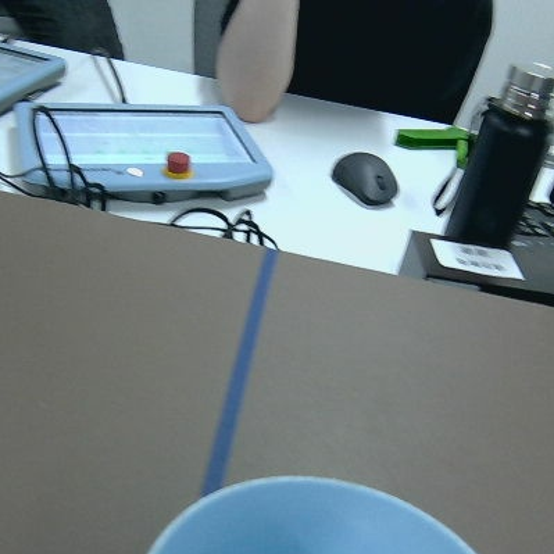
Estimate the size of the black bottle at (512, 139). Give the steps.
Physical size ≈ 16.8 cm
Edges: (475, 244), (539, 64)
Size in pixels = √((539 - 475)² + (244 - 64)²) = 191 px
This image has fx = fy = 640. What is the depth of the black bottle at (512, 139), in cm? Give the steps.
Depth = focal length × physical size / size in pixels = 640 × 16.8 / 191 = 56.3 cm
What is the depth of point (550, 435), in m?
0.440
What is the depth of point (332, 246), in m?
0.741
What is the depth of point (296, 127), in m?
0.998
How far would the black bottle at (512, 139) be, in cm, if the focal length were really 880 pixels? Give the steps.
Depth = focal length × physical size / size in pixels = 880 × 16.8 / 191 = 77.4 cm
